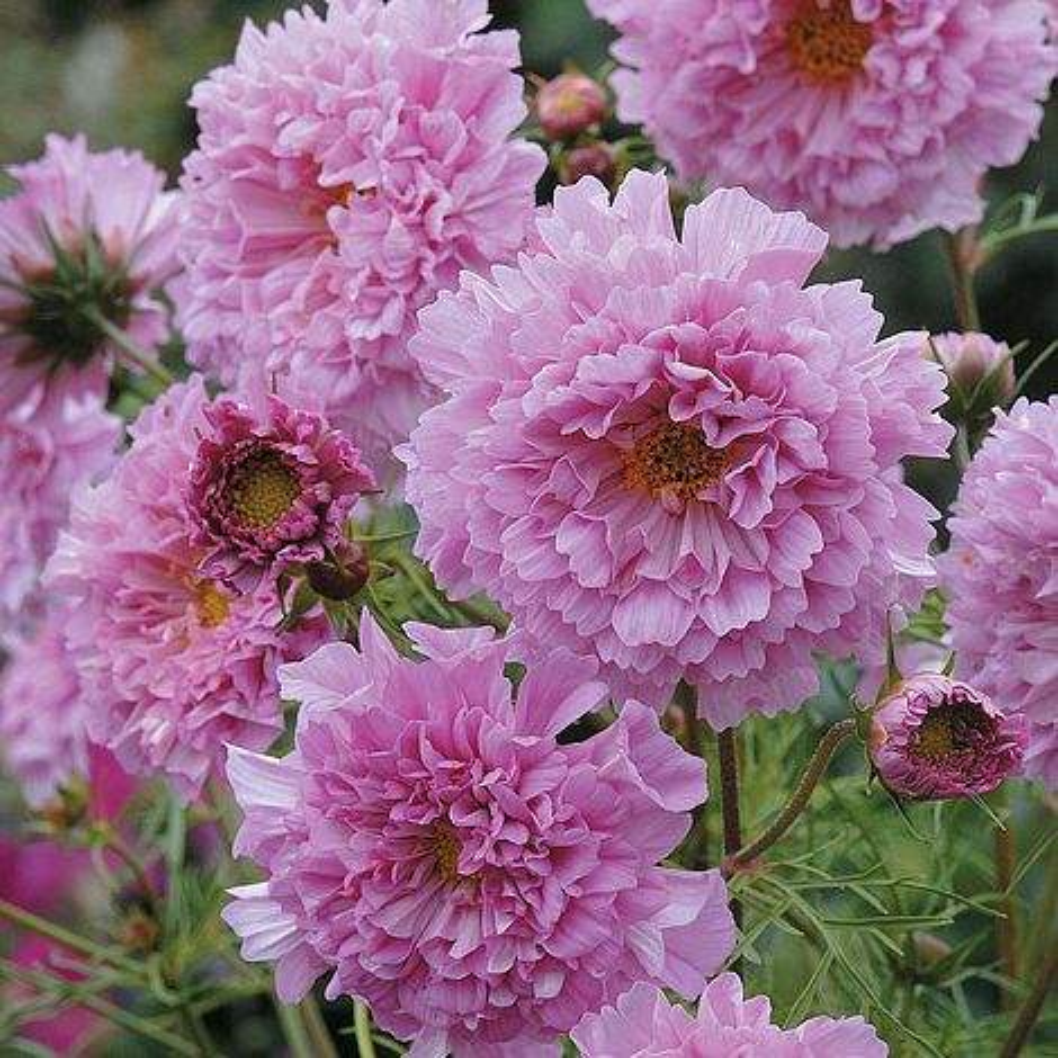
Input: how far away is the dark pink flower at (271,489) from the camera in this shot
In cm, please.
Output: ~43.3 cm.
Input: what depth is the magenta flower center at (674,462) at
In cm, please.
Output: ~43.4 cm.
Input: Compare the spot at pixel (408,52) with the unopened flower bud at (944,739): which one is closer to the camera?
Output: The unopened flower bud at (944,739).
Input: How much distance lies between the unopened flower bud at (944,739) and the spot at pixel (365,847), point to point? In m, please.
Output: ~0.077 m.
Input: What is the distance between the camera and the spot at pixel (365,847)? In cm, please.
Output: ~41.6 cm.
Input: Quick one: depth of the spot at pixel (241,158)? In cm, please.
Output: ~50.5 cm.
